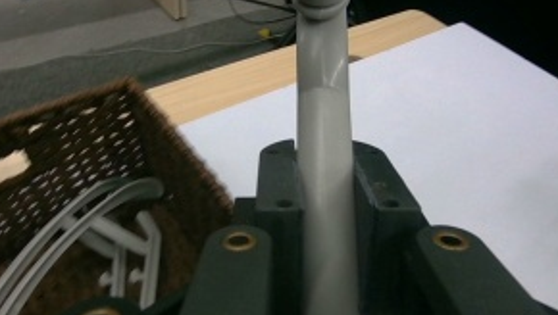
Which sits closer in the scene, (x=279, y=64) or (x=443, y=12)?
(x=279, y=64)

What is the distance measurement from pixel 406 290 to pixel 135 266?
0.307m

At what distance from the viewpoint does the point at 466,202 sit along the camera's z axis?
0.443 metres

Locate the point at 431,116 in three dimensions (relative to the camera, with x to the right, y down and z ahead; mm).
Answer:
(197, -53, 532)

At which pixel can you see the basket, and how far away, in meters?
(72,135), 0.319 meters

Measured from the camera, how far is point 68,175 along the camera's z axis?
342mm

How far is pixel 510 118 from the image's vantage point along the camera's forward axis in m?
0.549

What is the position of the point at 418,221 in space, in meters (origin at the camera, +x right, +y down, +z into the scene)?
(0.026, 0.012, 0.078)

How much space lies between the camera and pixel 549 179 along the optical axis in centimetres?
48.0

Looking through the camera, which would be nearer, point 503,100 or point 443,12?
point 503,100

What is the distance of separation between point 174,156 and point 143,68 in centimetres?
137.0

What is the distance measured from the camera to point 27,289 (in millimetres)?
268

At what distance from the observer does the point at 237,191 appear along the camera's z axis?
41.6cm

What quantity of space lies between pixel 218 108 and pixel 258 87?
0.230 ft

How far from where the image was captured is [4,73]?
1450 mm

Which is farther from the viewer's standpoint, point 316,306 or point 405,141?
point 405,141

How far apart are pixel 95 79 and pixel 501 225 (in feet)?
4.662

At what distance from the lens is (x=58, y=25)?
1677mm
